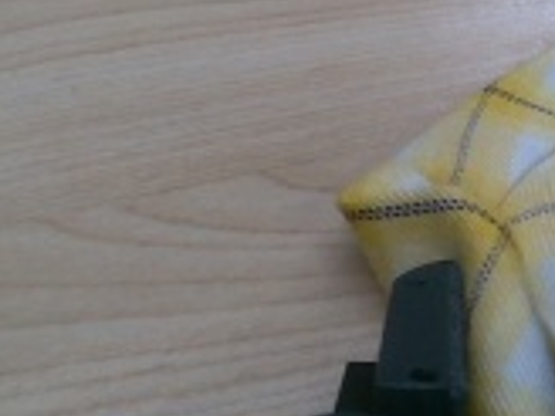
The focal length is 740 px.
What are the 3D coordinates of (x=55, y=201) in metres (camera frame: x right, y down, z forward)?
(-0.036, -0.001, 0.133)

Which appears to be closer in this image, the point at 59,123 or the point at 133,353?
the point at 133,353

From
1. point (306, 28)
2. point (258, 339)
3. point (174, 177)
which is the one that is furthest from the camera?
point (306, 28)

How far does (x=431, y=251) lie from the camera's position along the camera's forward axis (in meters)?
0.109

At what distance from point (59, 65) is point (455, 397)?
0.111m

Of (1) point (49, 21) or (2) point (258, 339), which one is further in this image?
(1) point (49, 21)

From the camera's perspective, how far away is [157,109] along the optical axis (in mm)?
145

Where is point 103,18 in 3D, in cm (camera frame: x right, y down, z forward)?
(-3.3, -3.7, 16.1)

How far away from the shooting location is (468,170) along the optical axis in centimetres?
12.2

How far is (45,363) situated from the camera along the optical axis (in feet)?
0.376

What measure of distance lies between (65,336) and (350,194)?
4.8cm

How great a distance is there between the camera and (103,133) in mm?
142

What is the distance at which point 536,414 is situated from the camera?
2.99 inches

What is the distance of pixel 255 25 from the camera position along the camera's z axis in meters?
0.159

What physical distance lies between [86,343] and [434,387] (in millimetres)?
64

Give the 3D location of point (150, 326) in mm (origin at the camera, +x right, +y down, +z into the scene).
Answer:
(-19, 18, 117)

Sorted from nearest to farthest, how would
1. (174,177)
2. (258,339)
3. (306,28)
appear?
(258,339) → (174,177) → (306,28)

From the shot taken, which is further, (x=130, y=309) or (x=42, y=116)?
(x=42, y=116)

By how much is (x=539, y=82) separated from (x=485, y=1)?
1.35 inches

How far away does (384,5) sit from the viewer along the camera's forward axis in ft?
0.533

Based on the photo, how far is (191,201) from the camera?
0.132m

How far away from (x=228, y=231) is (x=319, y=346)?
2.6 centimetres
